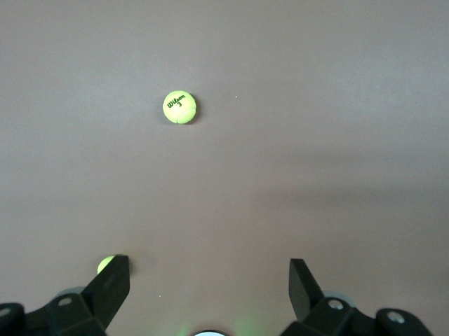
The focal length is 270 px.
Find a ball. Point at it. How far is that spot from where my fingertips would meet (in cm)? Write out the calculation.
Where the fingertips would meet: pixel (209, 273), depth ≈ 16.4 cm
Ball: pixel (179, 105), depth ≈ 54.1 cm
Forward = object depth − fingertip depth = 54.1 − 16.4 = 37.7 cm
Right of the fingertips ≈ -8.3 cm
Down from the fingertips ≈ -19.3 cm
Distance = √(forward² + right² + down²) = √(37.7² + (-8.3)² + (-19.3)²) = 43.2 cm
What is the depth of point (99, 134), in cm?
61.8
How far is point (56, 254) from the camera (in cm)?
67.4
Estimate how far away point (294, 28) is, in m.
0.570
